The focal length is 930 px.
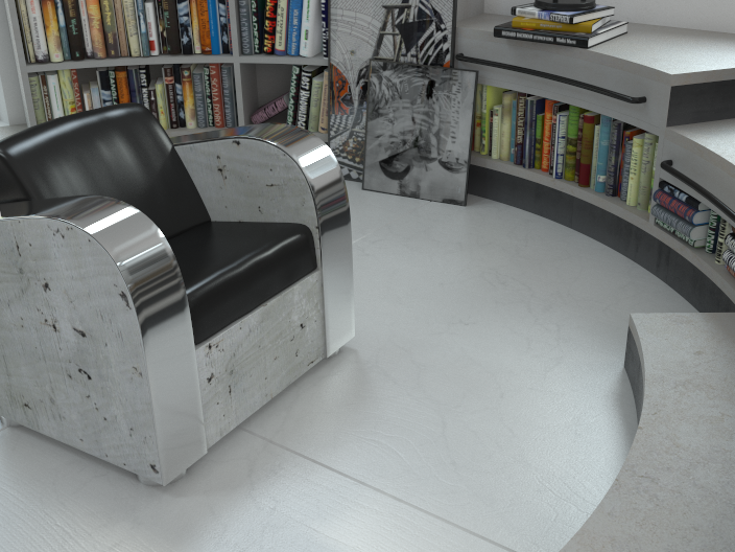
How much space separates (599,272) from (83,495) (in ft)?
6.16

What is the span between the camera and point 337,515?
6.89 feet

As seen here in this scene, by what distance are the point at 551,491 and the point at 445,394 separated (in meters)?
0.48

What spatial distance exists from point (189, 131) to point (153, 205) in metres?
1.78

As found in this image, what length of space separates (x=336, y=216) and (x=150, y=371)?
29.4 inches

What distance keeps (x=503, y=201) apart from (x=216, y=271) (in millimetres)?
1865

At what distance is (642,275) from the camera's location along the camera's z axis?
3.19 m

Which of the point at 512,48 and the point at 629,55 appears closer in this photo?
the point at 629,55

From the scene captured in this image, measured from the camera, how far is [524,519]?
6.79 ft

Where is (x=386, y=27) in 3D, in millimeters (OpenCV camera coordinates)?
(81, -1023, 3815)

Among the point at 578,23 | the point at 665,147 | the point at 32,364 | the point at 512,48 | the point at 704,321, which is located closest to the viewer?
the point at 32,364

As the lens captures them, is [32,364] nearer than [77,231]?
No

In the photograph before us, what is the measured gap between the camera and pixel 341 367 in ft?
8.81

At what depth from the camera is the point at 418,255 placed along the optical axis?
339 cm

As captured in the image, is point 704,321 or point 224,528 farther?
point 704,321

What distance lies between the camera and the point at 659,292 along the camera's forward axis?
3.07 m

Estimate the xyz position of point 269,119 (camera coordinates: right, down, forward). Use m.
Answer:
(-0.46, -0.74, 4.42)

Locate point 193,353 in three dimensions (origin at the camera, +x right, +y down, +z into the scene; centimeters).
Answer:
(-40, 18, 214)

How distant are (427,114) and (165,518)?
219 centimetres

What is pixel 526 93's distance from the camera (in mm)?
3621

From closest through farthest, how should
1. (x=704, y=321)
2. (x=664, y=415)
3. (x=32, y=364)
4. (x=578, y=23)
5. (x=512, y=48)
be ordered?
(x=664, y=415) < (x=32, y=364) < (x=704, y=321) < (x=578, y=23) < (x=512, y=48)

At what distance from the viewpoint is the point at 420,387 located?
2.58 metres

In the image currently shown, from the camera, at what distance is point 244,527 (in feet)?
6.81
